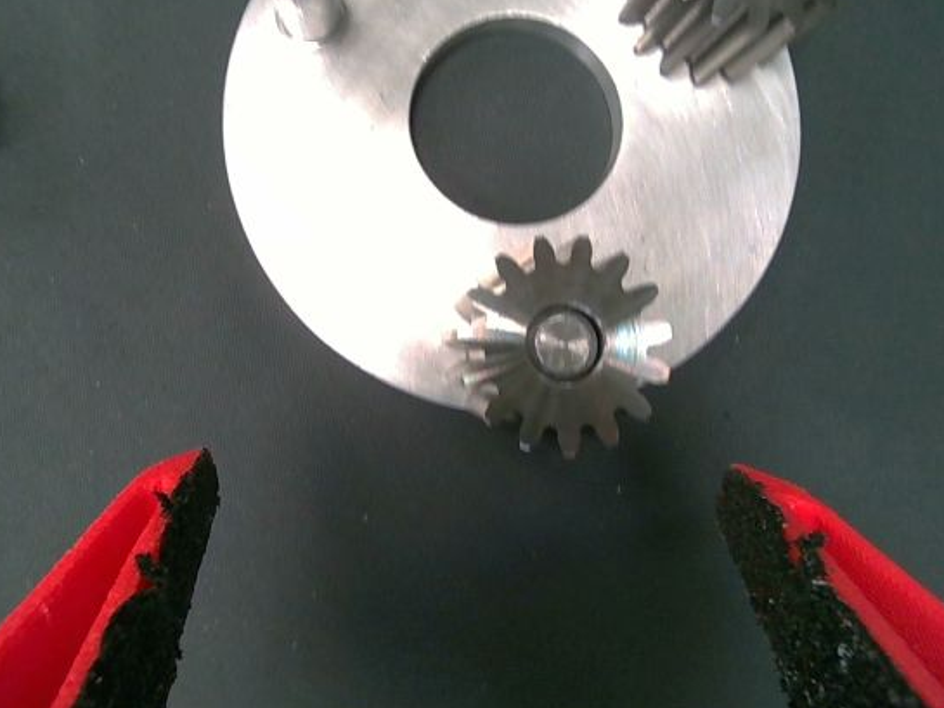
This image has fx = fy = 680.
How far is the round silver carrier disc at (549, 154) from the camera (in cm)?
15.9
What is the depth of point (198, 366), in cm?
15.6
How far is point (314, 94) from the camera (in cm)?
15.4
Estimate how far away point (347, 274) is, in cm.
15.3
